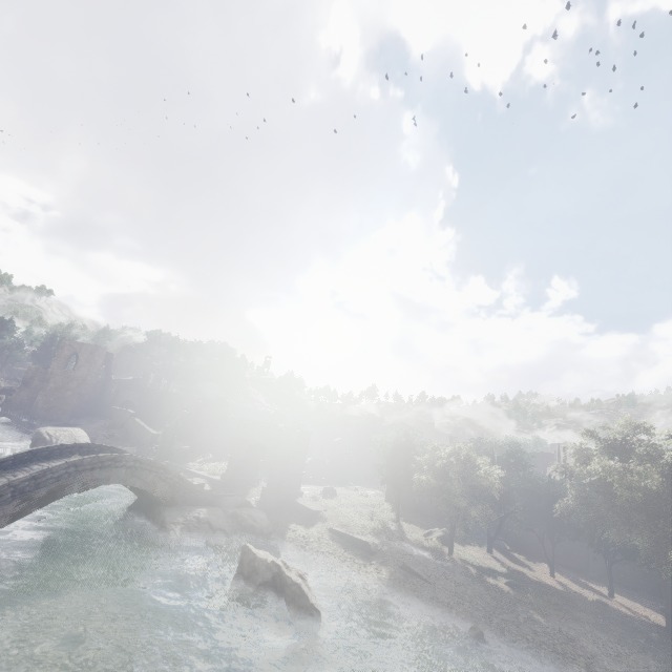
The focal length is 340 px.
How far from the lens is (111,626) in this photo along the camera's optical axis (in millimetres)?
12805

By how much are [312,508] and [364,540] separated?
213 inches

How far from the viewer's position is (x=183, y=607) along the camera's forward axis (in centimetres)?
1547

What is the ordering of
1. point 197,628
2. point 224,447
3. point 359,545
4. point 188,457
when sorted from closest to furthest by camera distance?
1. point 197,628
2. point 359,545
3. point 188,457
4. point 224,447

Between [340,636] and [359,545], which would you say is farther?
[359,545]

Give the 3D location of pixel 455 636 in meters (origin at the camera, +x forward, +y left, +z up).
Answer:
(17.02, -6.04, -15.23)

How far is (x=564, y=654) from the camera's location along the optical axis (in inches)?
658

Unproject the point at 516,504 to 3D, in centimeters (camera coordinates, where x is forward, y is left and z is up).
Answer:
(2978, -1596, -1494)

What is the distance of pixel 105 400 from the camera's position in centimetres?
5116

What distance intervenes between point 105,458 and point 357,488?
34.4m

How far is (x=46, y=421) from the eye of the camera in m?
45.7

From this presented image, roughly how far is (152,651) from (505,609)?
18.7 meters

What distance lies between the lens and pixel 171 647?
12711mm

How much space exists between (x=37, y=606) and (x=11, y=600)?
99cm

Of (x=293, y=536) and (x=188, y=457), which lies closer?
(x=293, y=536)

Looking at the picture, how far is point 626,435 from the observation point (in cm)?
2312

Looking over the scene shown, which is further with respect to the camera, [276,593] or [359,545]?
[359,545]

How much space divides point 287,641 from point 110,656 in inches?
270

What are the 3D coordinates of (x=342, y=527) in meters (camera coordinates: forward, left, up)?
(26.75, -0.54, -15.26)

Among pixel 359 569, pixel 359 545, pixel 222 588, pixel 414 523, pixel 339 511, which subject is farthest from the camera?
pixel 414 523

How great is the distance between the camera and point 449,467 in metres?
25.6

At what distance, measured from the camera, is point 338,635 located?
16047 mm

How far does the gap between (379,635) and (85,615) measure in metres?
13.0
